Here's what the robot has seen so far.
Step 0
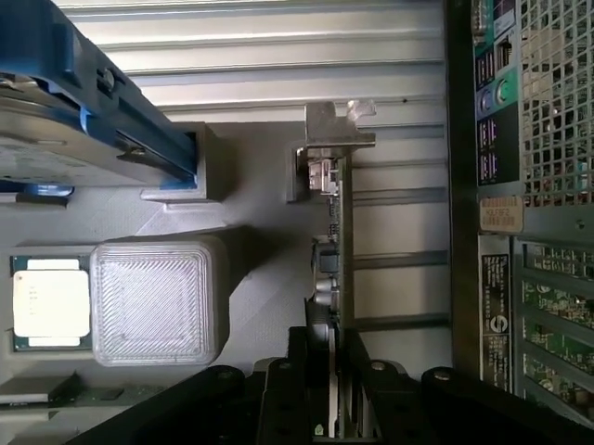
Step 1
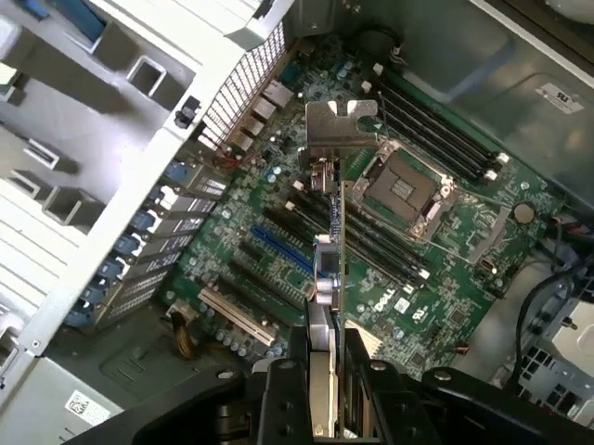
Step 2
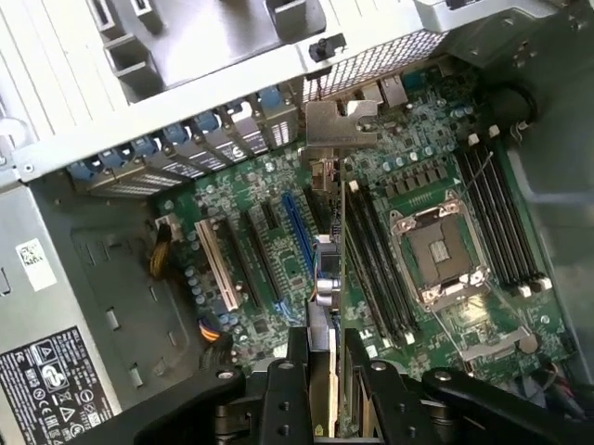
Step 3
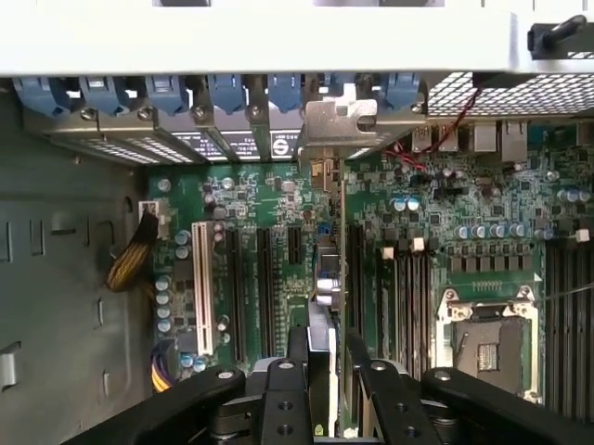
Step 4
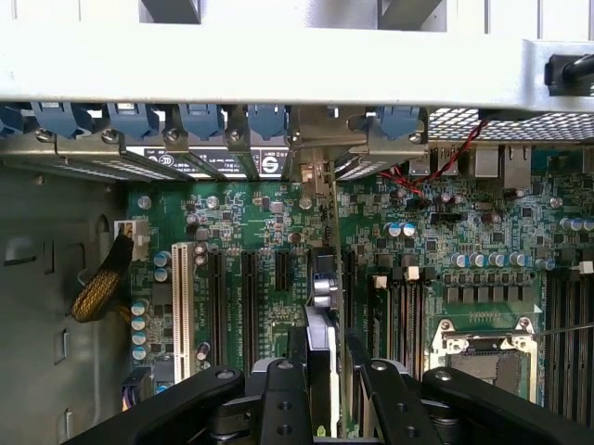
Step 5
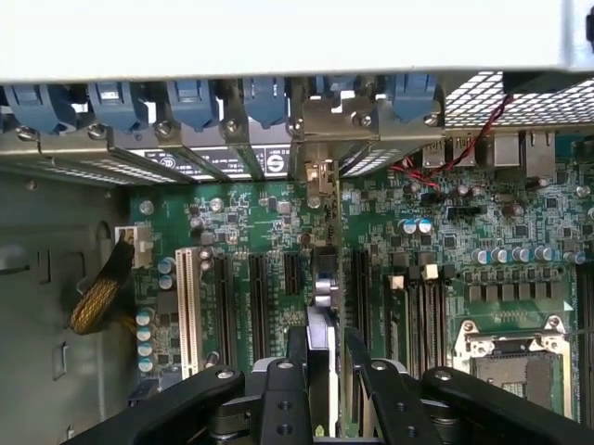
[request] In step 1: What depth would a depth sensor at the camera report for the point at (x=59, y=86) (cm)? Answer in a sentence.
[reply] Its depth is about 30.5 centimetres.
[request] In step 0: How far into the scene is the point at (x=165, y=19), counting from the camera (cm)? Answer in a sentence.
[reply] Its depth is about 22.4 centimetres.
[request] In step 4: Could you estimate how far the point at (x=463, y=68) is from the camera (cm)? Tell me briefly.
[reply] Estimated at 8.2 centimetres.
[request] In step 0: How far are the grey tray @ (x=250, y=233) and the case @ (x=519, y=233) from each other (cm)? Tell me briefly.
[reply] About 14.2 centimetres, straight-line.
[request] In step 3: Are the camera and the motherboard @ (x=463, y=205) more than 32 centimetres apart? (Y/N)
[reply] N
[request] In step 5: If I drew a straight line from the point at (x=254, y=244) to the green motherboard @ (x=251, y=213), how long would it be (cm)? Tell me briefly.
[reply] 1.8 centimetres
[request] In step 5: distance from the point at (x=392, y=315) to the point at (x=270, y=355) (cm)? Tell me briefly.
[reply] About 7.8 centimetres, straight-line.
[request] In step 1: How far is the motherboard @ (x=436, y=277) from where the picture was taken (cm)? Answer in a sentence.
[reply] It's roughly 36.2 centimetres from the lens.
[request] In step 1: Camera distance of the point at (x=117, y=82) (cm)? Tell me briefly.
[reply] Close to 37.8 centimetres.
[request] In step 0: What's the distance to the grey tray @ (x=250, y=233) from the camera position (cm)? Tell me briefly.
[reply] Around 21.8 centimetres.
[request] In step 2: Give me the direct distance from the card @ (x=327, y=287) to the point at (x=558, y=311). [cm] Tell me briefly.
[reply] 31.3 centimetres or so.
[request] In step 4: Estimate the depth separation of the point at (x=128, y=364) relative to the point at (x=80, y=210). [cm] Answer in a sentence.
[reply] The point at (x=128, y=364) is 4.2 centimetres farther back.
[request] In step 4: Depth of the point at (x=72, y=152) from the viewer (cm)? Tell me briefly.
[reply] About 11.8 centimetres.
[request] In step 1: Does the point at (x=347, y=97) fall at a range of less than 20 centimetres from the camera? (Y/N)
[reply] N
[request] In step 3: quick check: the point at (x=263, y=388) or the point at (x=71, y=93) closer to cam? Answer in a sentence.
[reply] The closer one is the point at (x=263, y=388).
